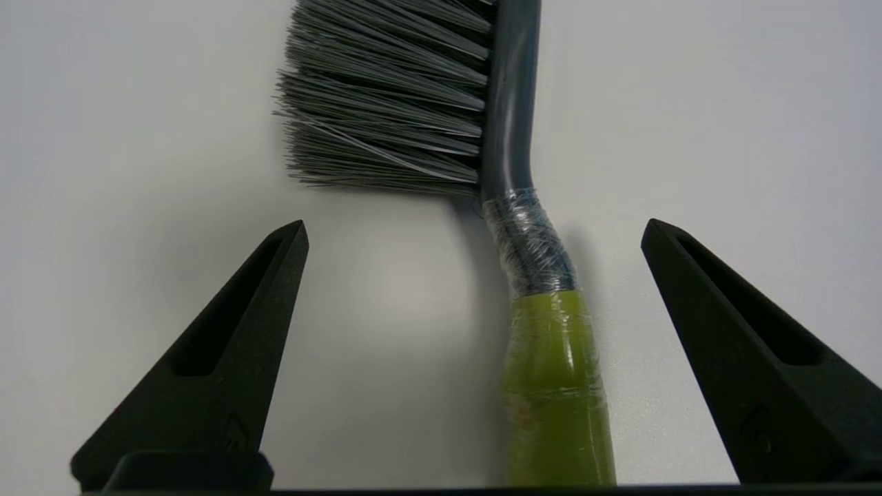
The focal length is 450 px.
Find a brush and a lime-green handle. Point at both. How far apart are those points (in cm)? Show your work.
Brush: pixel (408, 74), depth ≈ 12.7 cm
Lime-green handle: pixel (552, 386), depth ≈ 11.4 cm
Offset across the image ≈ 9.4 cm
Depth offset = 12.7 − 11.4 = 1.3 cm
Distance = √(offset across the image² + depth offset²) = √(9.4² + 1.3²) = 9.5 cm
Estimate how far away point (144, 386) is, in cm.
6.9
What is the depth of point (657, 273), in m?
0.113
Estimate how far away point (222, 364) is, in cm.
7.3
